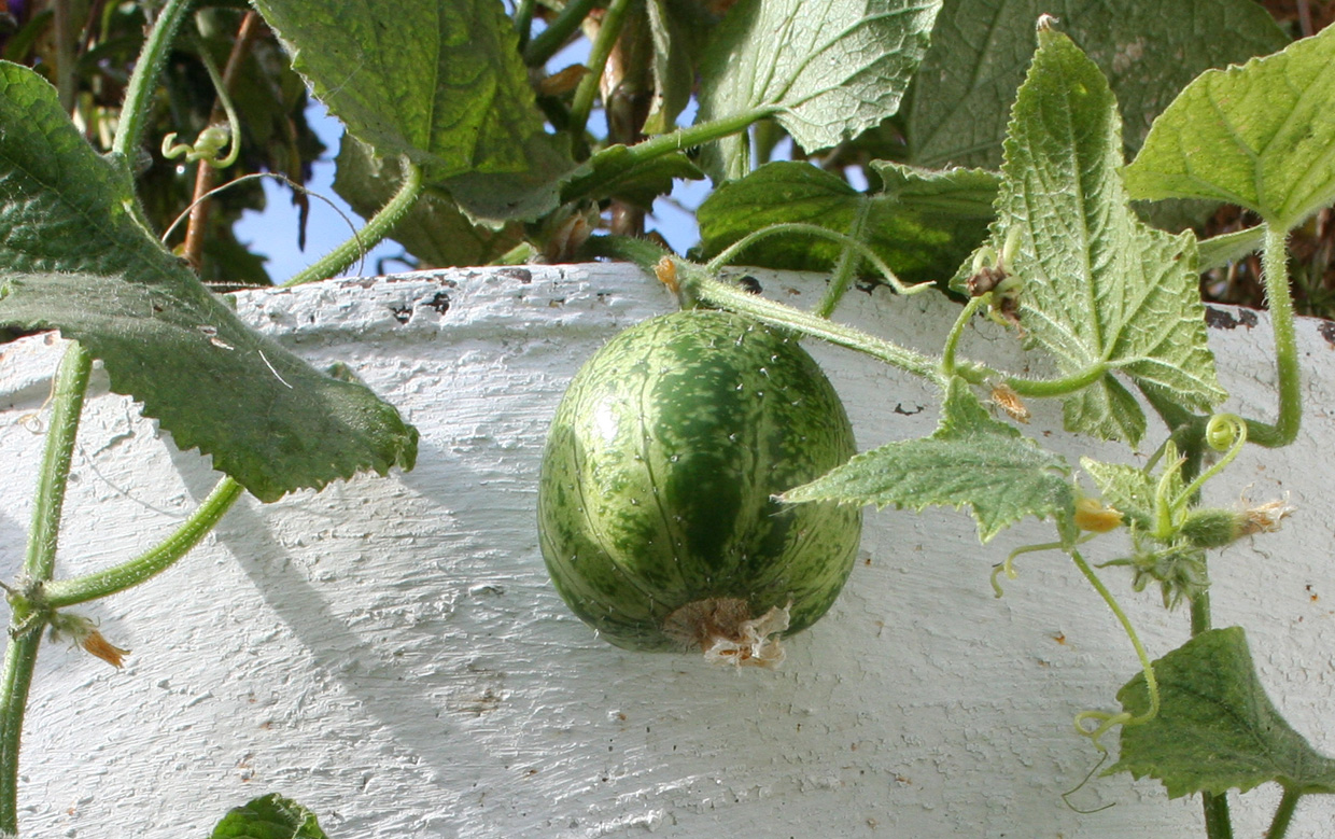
what is distance of the small flower bud at pixel [1234, 523] to the camera
Answer in centimetres. A rough figure will do. Leave out the unit. -> 42
Work out how far the green leaf at pixel [1096, 254] is from the camera's viewpoint. Answer in centimetres. A rough figure will do. Leave out the unit. -> 46
So how far is the small flower bud at pixel [1234, 523] from the striped melon fruit at pixel [696, 489] (centimetres)? A rough figure will do. Leave out the unit. -> 12
Tell me how far into the scene the spot at [760, 65] sits, measured from the camera. Answer in centimetres. A rough figure will do. Leave out the unit. -> 56
